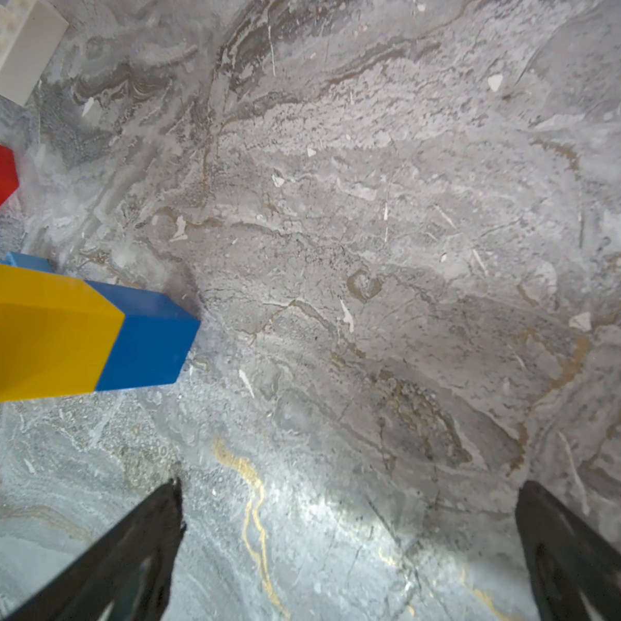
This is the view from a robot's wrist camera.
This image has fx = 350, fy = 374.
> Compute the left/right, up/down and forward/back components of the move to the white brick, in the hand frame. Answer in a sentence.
To bring the fingertips to the white brick, the gripper must move 222 mm to the left, 128 mm up and 212 mm forward.
